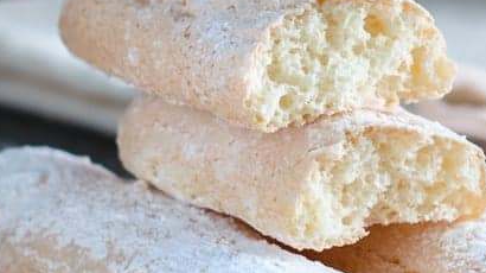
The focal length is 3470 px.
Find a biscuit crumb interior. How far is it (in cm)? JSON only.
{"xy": [346, 59], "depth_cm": 47.1}
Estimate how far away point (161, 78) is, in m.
0.48
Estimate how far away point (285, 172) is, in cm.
46.2
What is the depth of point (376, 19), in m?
0.47
